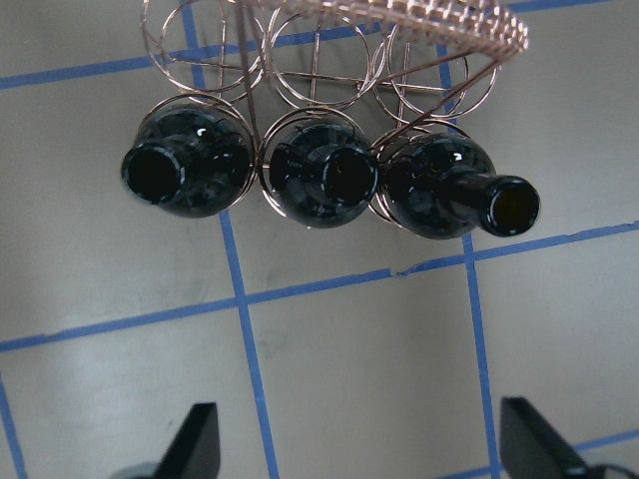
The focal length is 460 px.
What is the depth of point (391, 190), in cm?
31.5
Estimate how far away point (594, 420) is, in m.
0.514
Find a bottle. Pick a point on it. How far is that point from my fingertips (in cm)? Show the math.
Where the fingertips would meet: at (356, 409), depth ~ 16.0 cm
Bottle: at (442, 190), depth ~ 27.2 cm
Forward = object depth - fingertip depth = 27.2 - 16.0 = 11.2 cm
Right of the fingertips ~ 5.8 cm
Down from the fingertips ~ -8.7 cm
Total distance = sqrt(forward**2 + right**2 + down**2) = sqrt(11.2**2 + 5.8**2 + (-8.7)**2) = 15.3 cm
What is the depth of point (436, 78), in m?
0.451
